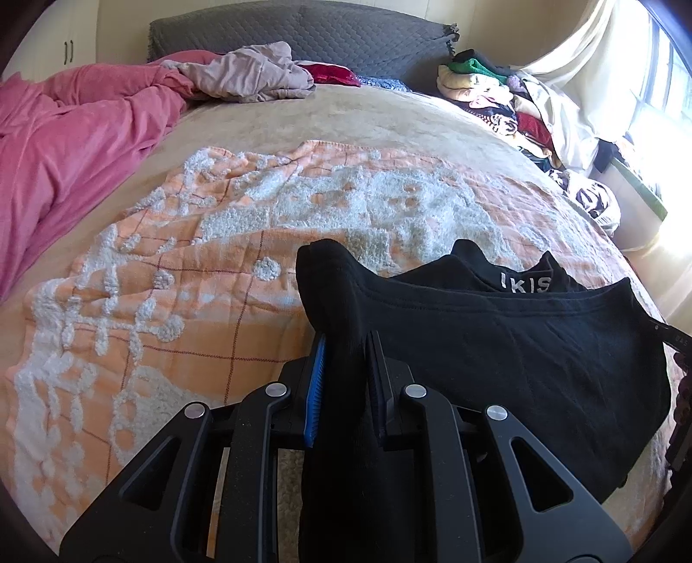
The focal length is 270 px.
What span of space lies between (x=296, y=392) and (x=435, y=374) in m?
0.089

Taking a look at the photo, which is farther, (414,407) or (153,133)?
(153,133)

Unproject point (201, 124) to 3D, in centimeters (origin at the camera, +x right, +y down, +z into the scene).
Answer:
(-35.8, -37.7, 51.6)

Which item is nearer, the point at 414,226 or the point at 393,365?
the point at 393,365

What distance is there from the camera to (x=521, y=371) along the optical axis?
141 millimetres

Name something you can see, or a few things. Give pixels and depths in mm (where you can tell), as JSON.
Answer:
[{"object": "crumpled mauve garment", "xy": [247, 74], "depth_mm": 635}, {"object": "pink duvet", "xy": [65, 143]}]

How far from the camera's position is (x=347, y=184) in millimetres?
312

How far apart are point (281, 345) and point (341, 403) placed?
0.250 ft

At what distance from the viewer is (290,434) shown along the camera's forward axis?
0.061 metres

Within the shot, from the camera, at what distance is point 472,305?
170 mm

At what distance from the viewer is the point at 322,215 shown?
255 mm

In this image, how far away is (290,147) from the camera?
411 millimetres

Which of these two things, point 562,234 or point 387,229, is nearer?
point 387,229

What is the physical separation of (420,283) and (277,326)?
11.0 cm

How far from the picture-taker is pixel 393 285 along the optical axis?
16.6 centimetres

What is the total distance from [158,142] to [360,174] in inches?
17.95

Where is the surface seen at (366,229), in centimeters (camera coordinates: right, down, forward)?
(2.0, -4.3, 24.3)

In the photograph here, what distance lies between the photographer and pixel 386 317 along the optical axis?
0.147 meters
